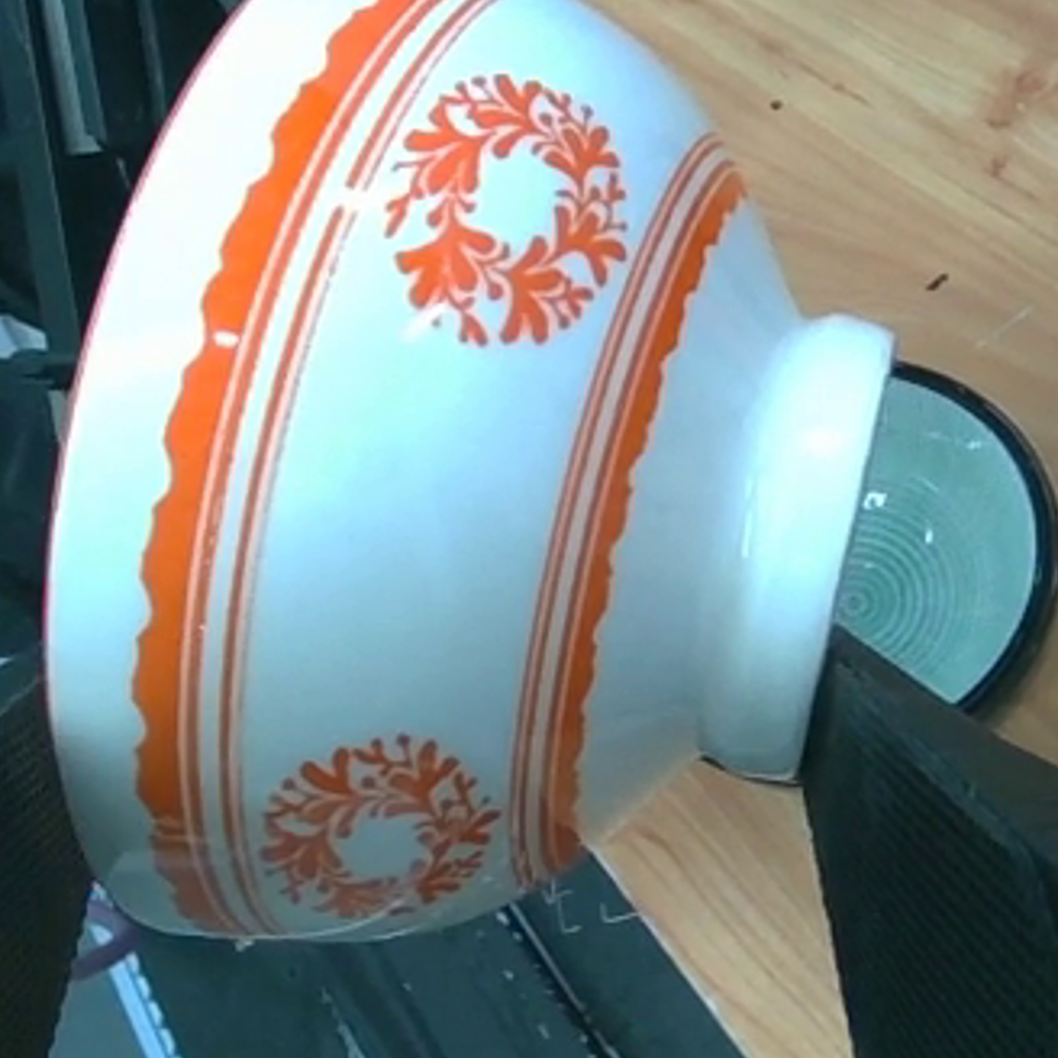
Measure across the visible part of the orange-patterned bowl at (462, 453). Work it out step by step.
Physical size ≈ 6.7 cm
Edges: (79, 380), (840, 555)
Size in the image = √((840 − 79)² + (555 − 380)²) = 781 px
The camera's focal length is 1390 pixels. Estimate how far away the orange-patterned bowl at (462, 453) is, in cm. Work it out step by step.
Distance from the camera = focal length × physical size ÷ size in the image = 1390 × 6.7 ÷ 781 = 11.9 cm
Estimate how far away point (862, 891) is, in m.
0.12
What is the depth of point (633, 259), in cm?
11.9
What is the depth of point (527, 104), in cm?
11.9
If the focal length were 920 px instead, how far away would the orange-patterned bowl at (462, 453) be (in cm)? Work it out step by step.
Distance from the camera = focal length × physical size ÷ size in the image = 920 × 6.7 ÷ 781 = 7.9 cm
